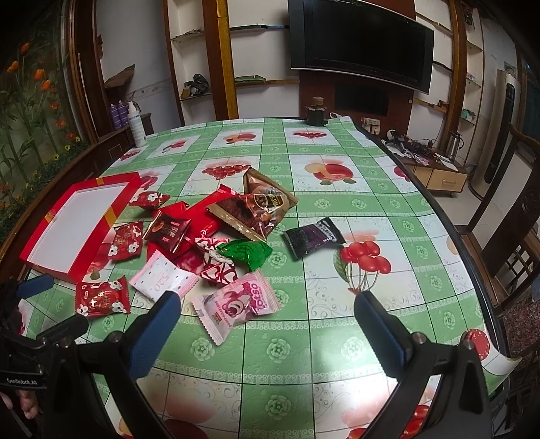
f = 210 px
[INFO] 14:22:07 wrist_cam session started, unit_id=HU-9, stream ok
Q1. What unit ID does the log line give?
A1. HU-9

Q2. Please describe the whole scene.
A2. A long table with a green and white fruit-patterned cover holds a pile of snack packets and a white tray with a red rim. Dark gripper fingers reach in from the bottom of the view. Behind the table are a large wall-mounted screen, wooden shelves and some chairs off to the right.

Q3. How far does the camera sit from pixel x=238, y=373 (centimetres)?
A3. It's roughly 14.6 cm from the lens.

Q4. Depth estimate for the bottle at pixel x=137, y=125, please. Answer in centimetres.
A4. The camera is 53.4 cm from the bottle at pixel x=137, y=125.

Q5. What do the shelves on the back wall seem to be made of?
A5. The shelves seem to be made of wood.

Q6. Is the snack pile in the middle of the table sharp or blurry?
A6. Sharp

